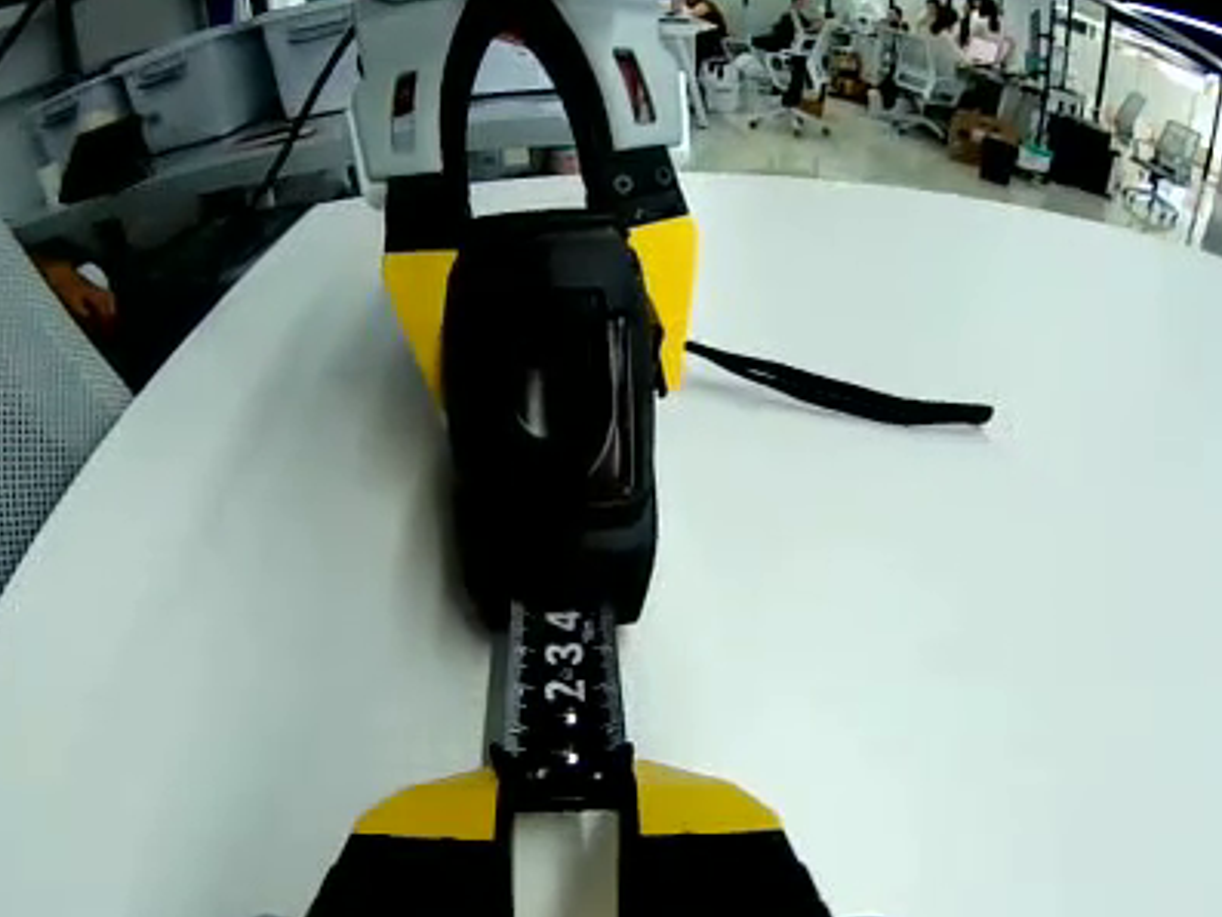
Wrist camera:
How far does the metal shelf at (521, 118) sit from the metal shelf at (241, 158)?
Between the metal shelf at (241, 158) and the metal shelf at (521, 118), the distance is 46.4 cm.

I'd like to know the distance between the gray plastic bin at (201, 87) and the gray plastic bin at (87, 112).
distance from the gray plastic bin at (201, 87) to the gray plastic bin at (87, 112) is roughly 31.7 cm

